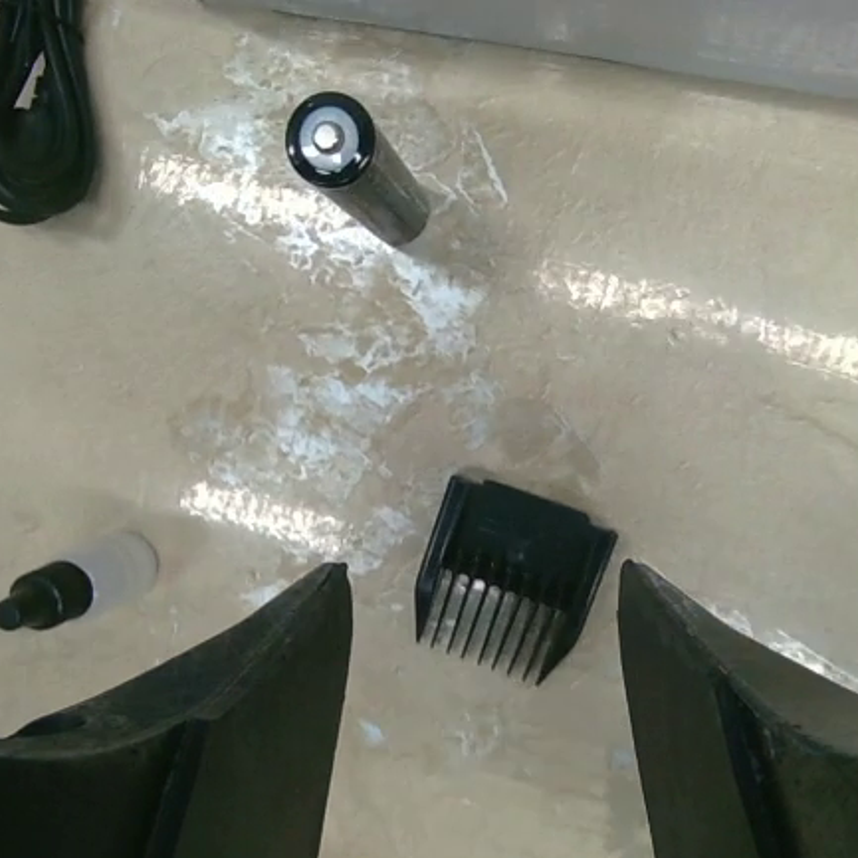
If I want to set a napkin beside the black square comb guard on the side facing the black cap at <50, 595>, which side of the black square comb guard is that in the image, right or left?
left
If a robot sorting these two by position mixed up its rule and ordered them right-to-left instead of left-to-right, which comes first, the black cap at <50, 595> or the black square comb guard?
the black square comb guard
